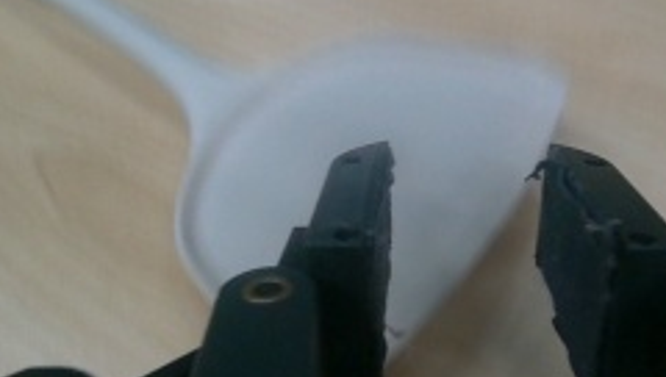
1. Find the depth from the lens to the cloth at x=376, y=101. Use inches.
No cloth in view, so I can't say.
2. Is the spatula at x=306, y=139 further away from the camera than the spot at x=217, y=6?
no
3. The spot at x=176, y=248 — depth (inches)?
7.4 inches
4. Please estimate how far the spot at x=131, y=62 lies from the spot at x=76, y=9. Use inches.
1.7 inches
